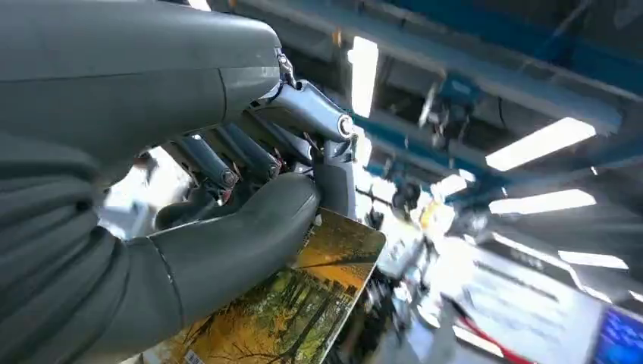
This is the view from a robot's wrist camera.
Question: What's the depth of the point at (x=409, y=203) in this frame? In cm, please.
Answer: Somewhere near 211.5 cm.

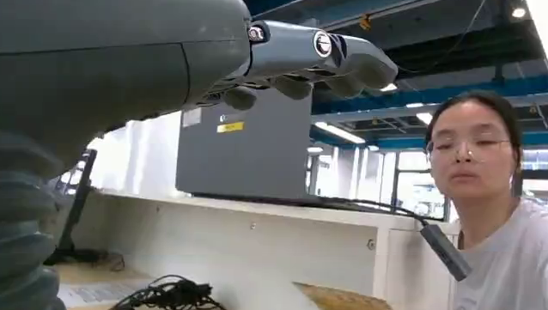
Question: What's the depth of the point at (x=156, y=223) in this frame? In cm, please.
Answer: Somewhere near 114.4 cm.

